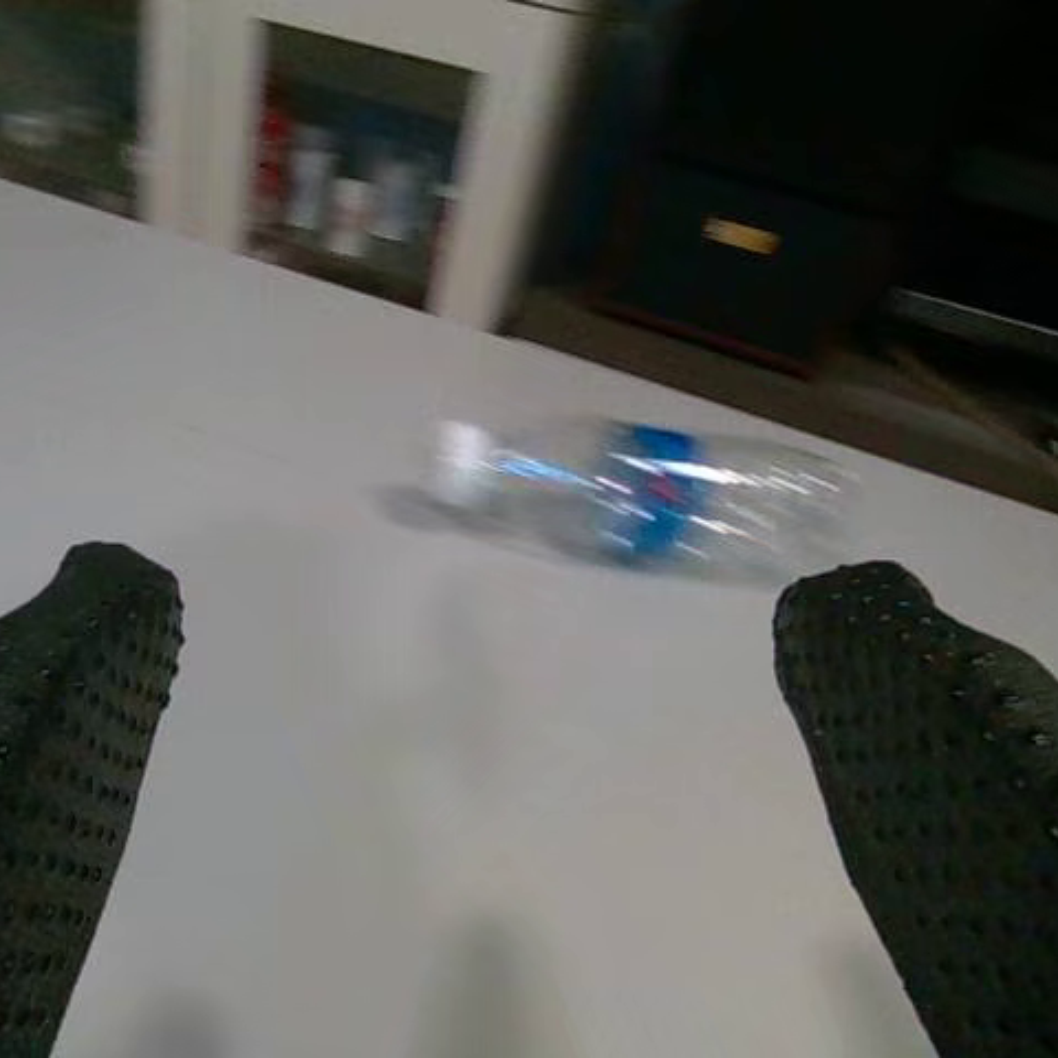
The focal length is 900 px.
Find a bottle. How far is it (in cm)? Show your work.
Pixel: (622, 494)
Edges: (436, 467), (844, 523)
Apparent size = √((844 - 436)² + (523 - 467)²) = 412 px
True size ≈ 16.2 cm
Depth = focal length × true size / apparent size = 900 × 16.2 / 412 = 35.4 cm
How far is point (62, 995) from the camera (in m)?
0.073
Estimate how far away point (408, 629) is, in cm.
27.7
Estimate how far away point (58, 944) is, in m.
0.071
